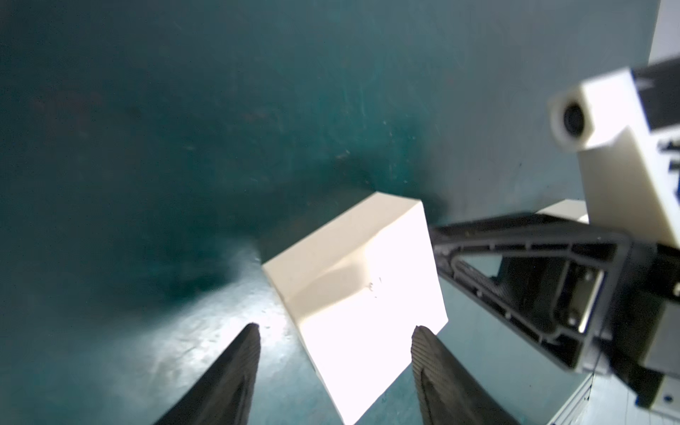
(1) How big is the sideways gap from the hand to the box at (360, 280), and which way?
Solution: Just about 1.1 centimeters to the right.
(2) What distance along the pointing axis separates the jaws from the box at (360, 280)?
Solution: The box at (360, 280) is 1.7 centimeters ahead.
